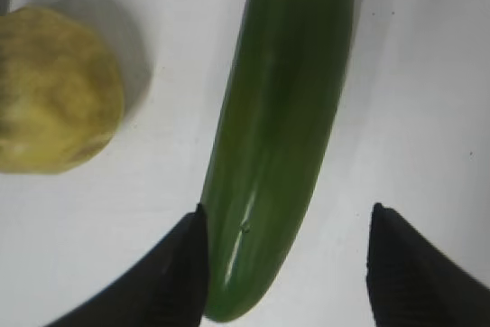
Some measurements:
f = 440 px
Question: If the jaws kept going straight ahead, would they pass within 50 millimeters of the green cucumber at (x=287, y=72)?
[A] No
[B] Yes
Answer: B

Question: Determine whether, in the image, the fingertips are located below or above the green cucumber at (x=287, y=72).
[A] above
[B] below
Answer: B

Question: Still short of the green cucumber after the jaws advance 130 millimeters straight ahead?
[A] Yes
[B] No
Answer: B

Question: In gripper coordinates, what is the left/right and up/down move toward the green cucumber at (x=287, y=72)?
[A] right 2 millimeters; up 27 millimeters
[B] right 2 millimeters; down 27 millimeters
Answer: A

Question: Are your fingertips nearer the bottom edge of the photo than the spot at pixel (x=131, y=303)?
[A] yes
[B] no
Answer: B

